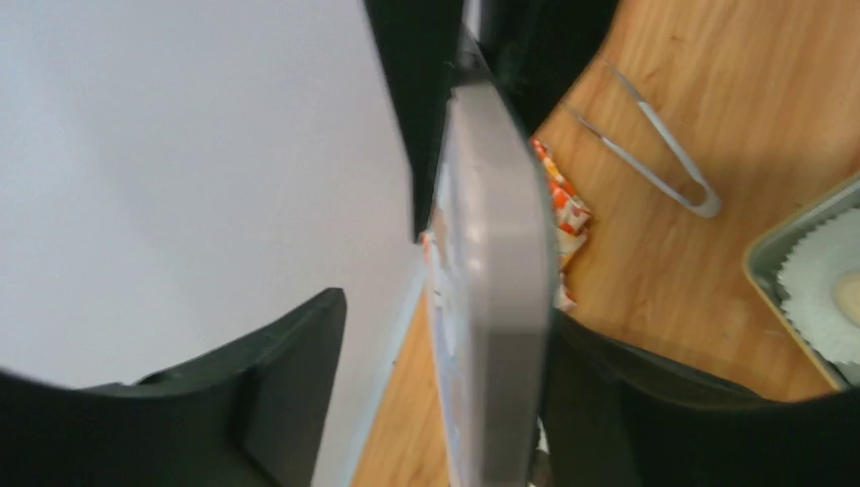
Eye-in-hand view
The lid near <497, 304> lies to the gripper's right.
